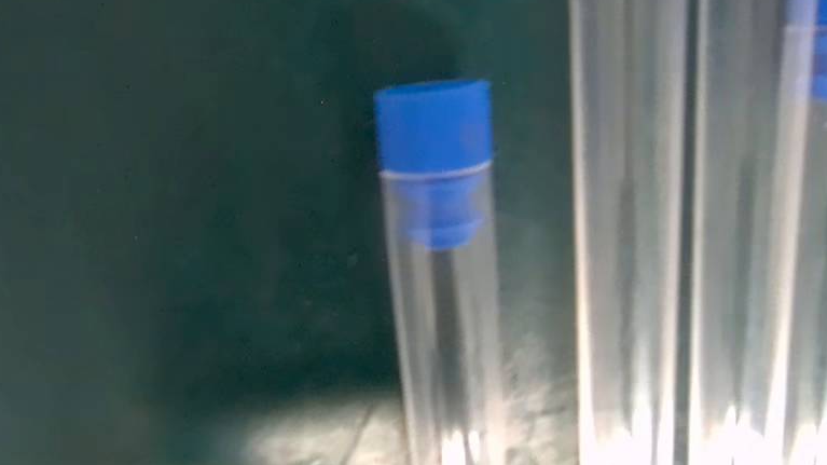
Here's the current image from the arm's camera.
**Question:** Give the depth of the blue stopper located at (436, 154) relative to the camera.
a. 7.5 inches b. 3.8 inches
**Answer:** b.

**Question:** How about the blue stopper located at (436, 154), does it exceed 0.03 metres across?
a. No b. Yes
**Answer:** a.

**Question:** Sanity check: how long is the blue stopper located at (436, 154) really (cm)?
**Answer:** 2.3 centimetres

